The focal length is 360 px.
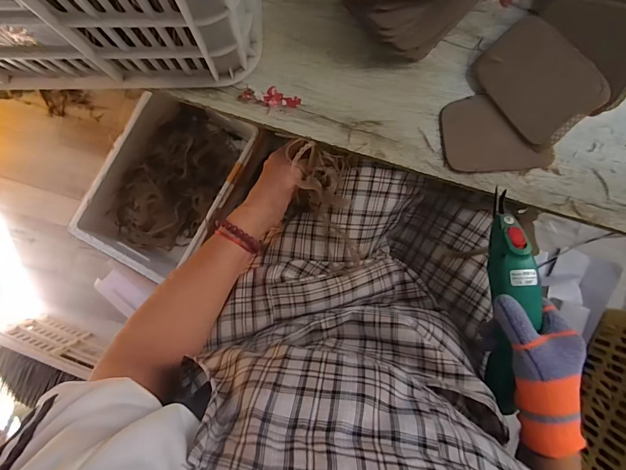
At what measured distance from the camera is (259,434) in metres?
0.208

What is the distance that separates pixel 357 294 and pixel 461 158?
198mm

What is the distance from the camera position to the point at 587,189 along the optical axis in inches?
16.71

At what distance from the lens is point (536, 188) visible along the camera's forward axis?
1.383ft

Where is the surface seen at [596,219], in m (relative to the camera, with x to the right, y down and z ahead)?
(0.334, -0.018, 0.427)

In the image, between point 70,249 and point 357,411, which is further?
point 70,249

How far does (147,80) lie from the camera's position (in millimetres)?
379

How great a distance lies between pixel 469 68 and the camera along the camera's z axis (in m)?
0.409

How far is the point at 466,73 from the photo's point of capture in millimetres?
409

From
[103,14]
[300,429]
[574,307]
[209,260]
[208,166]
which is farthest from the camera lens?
[574,307]

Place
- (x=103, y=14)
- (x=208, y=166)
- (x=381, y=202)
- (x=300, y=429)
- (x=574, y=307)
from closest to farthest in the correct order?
1. (x=300, y=429)
2. (x=103, y=14)
3. (x=381, y=202)
4. (x=208, y=166)
5. (x=574, y=307)

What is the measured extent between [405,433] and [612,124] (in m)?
0.442

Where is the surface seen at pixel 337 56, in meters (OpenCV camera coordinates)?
(0.028, -0.203, 0.404)

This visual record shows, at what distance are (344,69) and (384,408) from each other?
34.5 cm

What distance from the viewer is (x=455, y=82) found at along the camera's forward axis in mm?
408

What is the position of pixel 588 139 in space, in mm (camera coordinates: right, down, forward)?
(324, -111, 423)

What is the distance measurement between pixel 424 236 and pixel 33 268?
1.028 metres

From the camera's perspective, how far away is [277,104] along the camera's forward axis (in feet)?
1.311

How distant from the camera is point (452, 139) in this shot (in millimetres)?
410

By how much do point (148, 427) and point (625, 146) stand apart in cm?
55.9

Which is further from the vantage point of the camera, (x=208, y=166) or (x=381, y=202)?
(x=208, y=166)

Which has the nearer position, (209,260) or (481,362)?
(209,260)

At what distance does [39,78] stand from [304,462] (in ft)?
1.485
